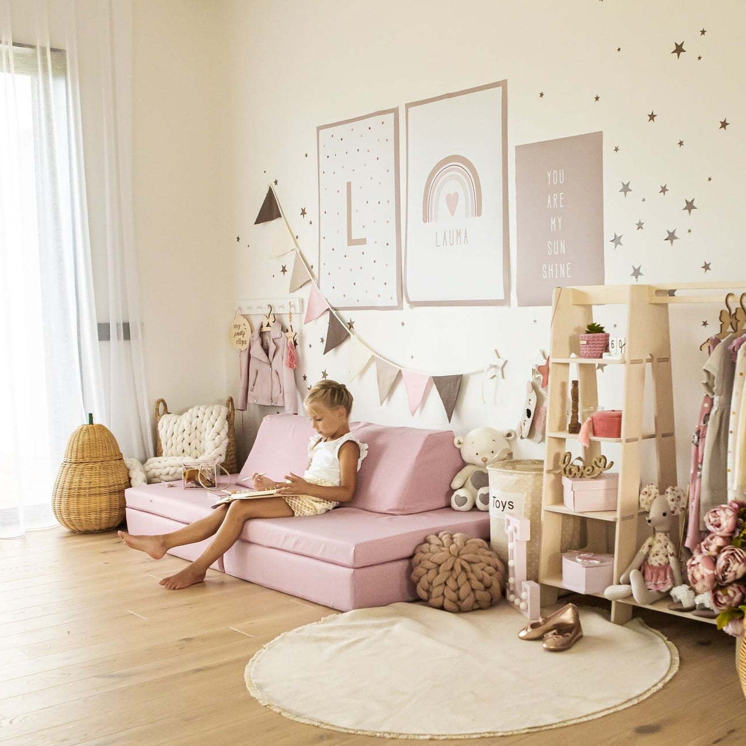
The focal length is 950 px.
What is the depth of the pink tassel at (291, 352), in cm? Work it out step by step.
Edge pixels: (292, 339), (290, 369)
Physical size: about 15.3 cm
Apparent size = sqrt((292 - 290)^2 + (369 - 339)^2) = 30 px
Distance = focal length * physical size / apparent size = 950 * 15.3 / 30 = 484.5 cm
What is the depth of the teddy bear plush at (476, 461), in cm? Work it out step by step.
Edge pixels: (482, 427), (482, 510)
Physical size: about 32.9 cm
Apparent size = 510 - 427 = 83 px
Distance = focal length * physical size / apparent size = 950 * 32.9 / 83 = 376.6 cm
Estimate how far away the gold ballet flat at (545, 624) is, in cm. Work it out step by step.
Edge pixels: (519, 638), (577, 609)
Physical size: about 20.0 cm
Apparent size = sqrt((577 - 519)^2 + (638 - 609)^2) = 65 px
Distance = focal length * physical size / apparent size = 950 * 20.0 / 65 = 292.3 cm
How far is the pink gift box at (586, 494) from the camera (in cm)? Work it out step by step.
Edge pixels: (562, 492), (617, 492)
Physical size: about 18.0 cm
Apparent size = 617 - 562 = 55 px
Distance = focal length * physical size / apparent size = 950 * 18.0 / 55 = 310.9 cm
